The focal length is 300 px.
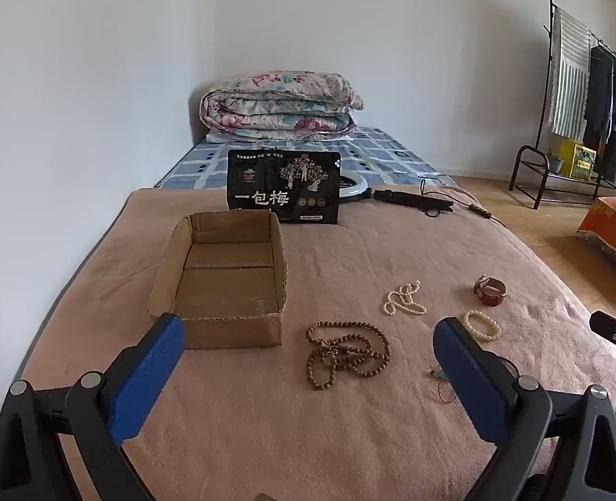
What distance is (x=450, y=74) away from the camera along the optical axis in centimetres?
158.3

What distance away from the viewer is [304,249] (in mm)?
549

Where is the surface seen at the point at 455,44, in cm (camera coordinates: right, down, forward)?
(99.1, -134.8, 146.4)

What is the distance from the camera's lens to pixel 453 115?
68.92 inches

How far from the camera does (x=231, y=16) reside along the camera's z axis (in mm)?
1300

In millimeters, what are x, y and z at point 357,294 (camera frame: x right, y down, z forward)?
(75, 68, 448)

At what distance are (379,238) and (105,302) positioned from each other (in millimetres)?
517

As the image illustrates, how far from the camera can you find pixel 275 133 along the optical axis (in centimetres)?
127.7

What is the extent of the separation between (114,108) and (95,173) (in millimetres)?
178

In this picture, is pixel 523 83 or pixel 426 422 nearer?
pixel 426 422

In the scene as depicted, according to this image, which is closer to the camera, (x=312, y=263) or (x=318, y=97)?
(x=312, y=263)

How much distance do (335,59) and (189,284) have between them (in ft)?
5.369

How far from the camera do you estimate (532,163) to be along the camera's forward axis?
1.682m

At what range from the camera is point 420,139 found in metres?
1.843

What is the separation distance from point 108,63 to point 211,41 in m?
1.145

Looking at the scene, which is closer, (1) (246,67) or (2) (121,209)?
(2) (121,209)

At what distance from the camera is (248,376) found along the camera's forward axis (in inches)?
12.75
